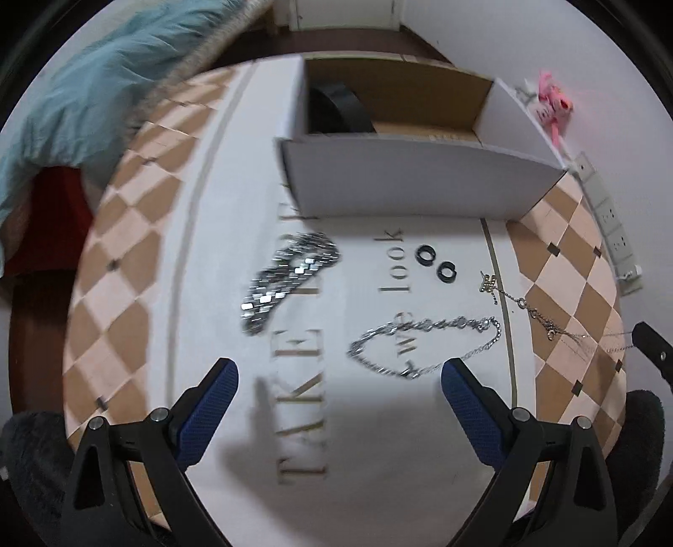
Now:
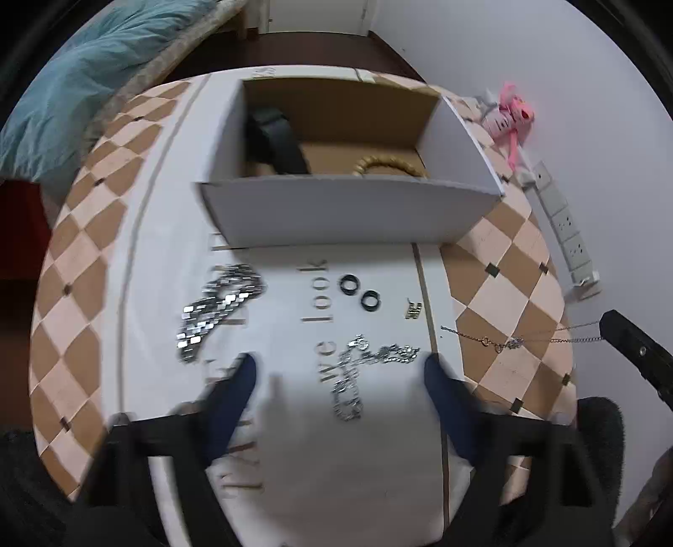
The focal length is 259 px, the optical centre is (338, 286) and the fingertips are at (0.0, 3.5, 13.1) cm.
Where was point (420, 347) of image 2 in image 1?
[496, 320]
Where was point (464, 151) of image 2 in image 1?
[523, 130]
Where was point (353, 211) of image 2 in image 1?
[432, 178]
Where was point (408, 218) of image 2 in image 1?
[481, 189]
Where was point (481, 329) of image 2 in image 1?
[547, 307]
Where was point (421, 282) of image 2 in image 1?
[492, 257]
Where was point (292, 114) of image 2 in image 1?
[355, 93]
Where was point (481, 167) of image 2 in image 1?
[541, 143]
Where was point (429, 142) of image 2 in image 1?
[487, 123]
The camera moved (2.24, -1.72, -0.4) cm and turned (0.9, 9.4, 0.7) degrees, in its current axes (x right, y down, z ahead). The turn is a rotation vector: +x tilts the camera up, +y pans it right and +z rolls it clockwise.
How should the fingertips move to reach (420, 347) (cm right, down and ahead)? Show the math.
Same point in image 1: (496, 320)
Lens distortion: significant, but it mostly cancels in the depth
Without the rotation = (496, 320) rotated by (-0.9, -9.4, -0.7) degrees = (443, 320)
Shift in y = 320 - 347 = -27 px
Pixels from centre = 320 - 286 = 34 px
Depth = (focal length × move down - pixels from centre × move ahead) / shift = (259 × (-1.72) - 34 × (-0.4)) / (-27) = (-445.48 - (-13.6)) / (-27) = -431.88 / (-27) = 16.0 cm
Right of the camera ≈ 5.4 cm
Down from the camera ≈ 4.0 cm
Offset = (right, down, depth) - fingertips = (5.4, 4.0, 16.0) - (0.0, 3.5, 13.1) = (5.4, 0.5, 2.9) cm
Between the fingers? no
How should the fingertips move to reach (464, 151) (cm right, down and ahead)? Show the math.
Same point in image 1: (523, 130)
Lens distortion: too large to triangulate
Depth by eye ≈ 16.3 cm
Right of the camera ≈ 9.8 cm
Down from the camera ≈ -10.4 cm
Offset = (right, down, depth) - fingertips = (9.8, -10.4, 16.3) - (0.0, 3.5, 13.1) = (9.8, -13.9, 3.2) cm
Between the fingers? no
